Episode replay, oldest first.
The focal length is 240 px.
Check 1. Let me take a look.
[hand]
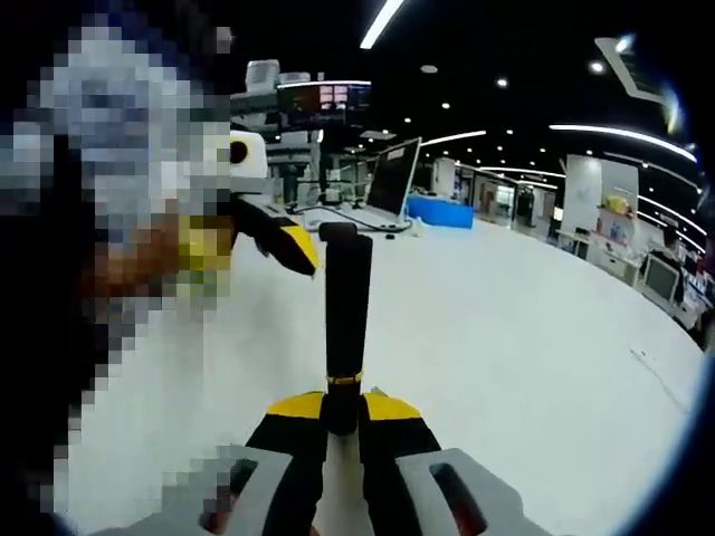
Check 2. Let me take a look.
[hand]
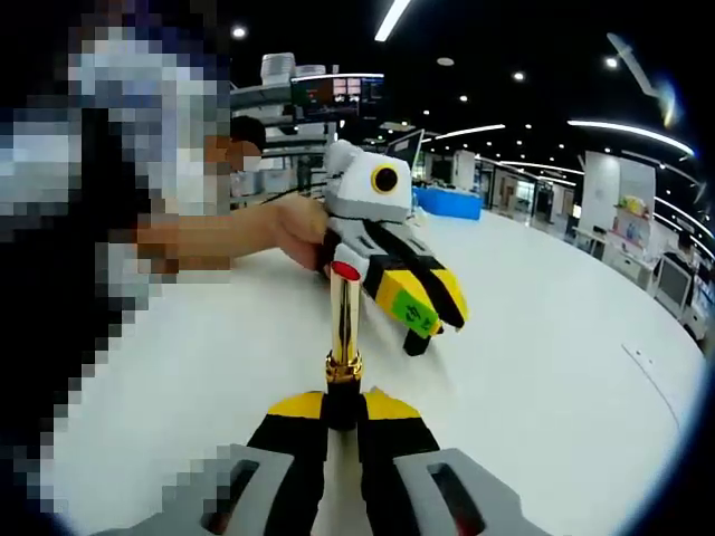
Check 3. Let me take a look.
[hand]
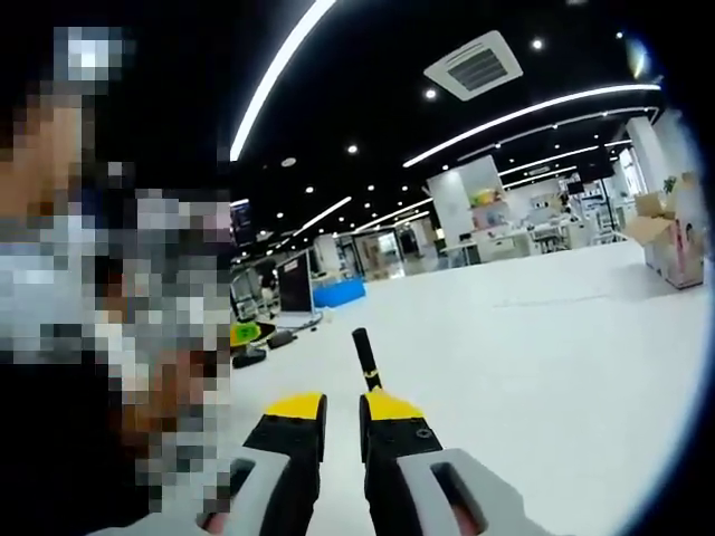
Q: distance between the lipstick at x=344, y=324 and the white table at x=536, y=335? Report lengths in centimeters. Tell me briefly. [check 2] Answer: About 22.1 cm, straight-line.
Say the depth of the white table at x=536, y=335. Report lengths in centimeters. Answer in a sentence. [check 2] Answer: Its depth is about 18.0 cm.
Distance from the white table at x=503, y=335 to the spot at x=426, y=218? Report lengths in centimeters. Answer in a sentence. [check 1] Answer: I get 69.8 cm.
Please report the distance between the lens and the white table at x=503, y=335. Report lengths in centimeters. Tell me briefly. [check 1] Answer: Roughly 19.8 cm.
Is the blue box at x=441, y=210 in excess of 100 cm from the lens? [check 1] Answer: no
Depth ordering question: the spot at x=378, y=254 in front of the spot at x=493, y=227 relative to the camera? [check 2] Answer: yes
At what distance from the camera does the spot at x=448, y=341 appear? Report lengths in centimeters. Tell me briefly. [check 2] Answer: Approximately 18.4 cm.
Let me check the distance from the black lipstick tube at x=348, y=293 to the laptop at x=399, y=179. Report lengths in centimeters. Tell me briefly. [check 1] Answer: Just about 65.6 cm.
